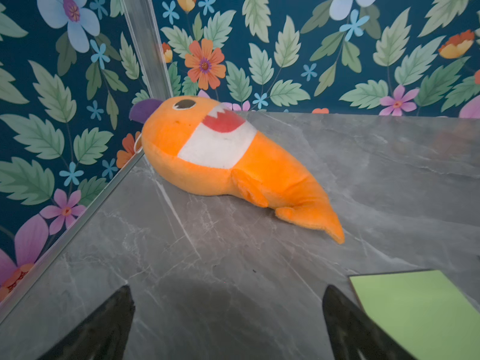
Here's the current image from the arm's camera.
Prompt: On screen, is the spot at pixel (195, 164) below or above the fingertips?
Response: Above.

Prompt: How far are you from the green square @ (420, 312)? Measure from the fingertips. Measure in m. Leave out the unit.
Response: 0.156

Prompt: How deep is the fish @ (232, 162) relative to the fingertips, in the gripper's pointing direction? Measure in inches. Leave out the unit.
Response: 4.8

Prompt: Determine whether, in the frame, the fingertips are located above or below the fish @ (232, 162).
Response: Below.

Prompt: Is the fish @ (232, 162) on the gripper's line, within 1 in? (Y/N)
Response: Y.

